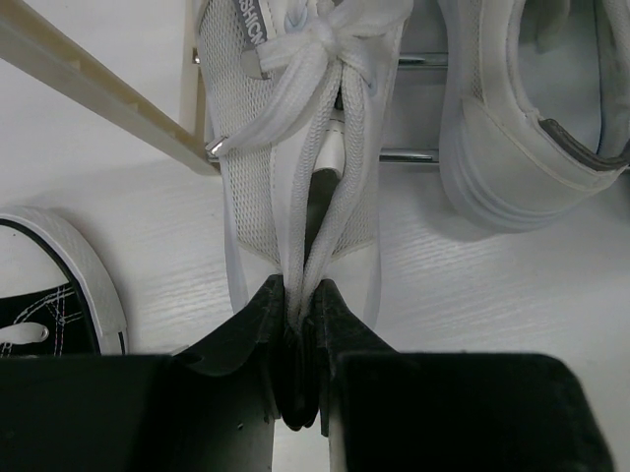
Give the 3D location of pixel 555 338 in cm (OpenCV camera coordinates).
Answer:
(14.6, 6.0, 23.3)

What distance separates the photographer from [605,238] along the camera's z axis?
0.234 m

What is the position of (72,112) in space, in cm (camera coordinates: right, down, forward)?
(-17.0, -8.9, 26.4)

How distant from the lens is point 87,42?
0.267 meters

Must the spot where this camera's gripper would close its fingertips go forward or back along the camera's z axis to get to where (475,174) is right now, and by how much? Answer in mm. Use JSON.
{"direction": "forward", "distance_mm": 24}

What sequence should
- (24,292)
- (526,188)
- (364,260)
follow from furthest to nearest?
(24,292) > (526,188) > (364,260)

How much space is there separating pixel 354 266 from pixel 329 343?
5.6 cm

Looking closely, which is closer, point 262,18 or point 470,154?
point 262,18

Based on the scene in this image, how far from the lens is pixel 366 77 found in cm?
9.6

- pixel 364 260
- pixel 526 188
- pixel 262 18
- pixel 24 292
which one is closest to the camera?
pixel 262 18

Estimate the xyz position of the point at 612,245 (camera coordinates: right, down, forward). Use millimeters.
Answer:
(181, 2, 234)

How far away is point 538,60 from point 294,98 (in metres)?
0.155

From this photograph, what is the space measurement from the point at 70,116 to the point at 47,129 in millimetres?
18

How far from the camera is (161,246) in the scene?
0.254 meters

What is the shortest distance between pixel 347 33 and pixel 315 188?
0.043m

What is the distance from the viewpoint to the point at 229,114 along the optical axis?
112mm

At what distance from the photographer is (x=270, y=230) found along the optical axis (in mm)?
117

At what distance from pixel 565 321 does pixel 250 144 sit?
0.739 feet

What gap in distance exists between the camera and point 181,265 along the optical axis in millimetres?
252

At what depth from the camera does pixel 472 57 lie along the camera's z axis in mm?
161

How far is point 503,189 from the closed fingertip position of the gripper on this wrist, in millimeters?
97

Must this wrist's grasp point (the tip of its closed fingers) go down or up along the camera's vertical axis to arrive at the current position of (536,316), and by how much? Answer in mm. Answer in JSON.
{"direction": "down", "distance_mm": 30}

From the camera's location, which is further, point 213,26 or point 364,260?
point 364,260

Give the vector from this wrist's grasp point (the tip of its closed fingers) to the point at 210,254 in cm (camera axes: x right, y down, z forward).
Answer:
(-6.4, -0.8, 10.2)

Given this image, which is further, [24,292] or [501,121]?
[24,292]

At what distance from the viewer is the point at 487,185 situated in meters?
0.172

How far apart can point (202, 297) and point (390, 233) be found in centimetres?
12.8
